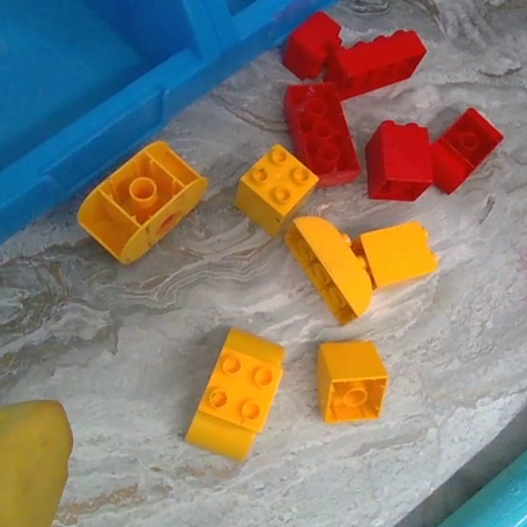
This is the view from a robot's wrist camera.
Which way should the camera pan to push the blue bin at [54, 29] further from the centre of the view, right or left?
right
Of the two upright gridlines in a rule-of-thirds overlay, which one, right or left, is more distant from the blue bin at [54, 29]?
right
